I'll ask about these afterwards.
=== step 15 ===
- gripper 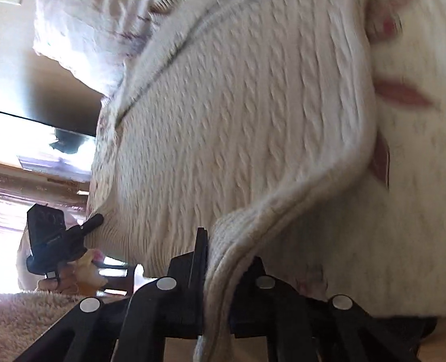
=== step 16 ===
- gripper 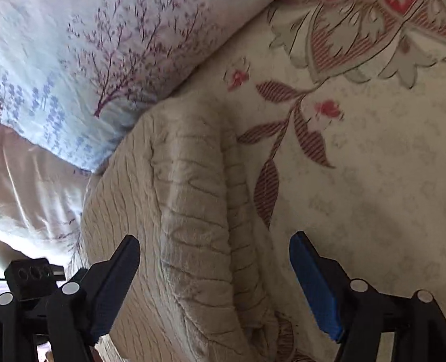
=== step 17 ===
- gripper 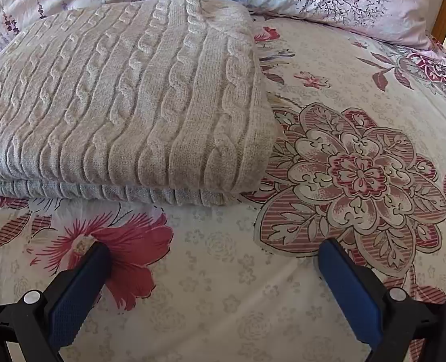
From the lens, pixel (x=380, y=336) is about 5.1 cm away.
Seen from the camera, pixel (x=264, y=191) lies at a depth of 12.2 cm.
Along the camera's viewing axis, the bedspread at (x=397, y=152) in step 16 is 8.6 cm out.
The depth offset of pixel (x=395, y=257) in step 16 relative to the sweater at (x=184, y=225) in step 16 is -4.1 cm.
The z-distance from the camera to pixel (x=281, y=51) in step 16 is 13.3 cm.
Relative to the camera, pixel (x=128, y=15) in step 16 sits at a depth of 11.5 cm.
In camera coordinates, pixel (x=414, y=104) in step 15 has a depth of 8.5 cm.
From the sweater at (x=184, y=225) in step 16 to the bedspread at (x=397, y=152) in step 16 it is 10.7 cm.
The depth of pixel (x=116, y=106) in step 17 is 10.3 cm.
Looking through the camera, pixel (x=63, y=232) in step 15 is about 32.6 cm away.
